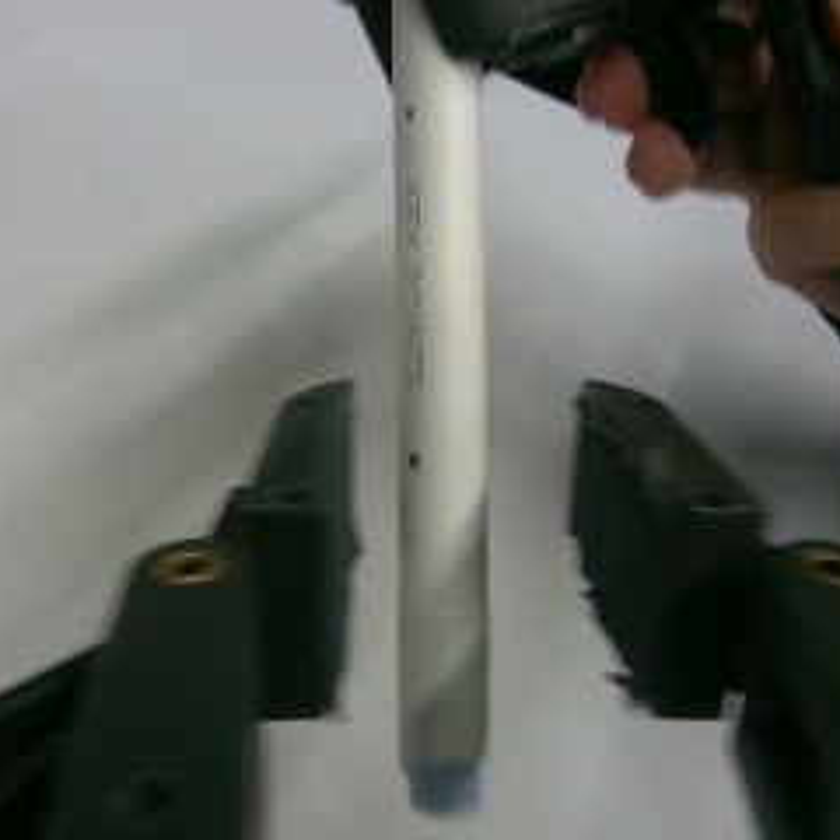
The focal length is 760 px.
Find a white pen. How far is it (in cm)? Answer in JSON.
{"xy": [439, 435], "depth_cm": 10.6}
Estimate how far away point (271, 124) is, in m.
0.360
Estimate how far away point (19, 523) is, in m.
0.184
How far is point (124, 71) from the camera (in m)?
0.357
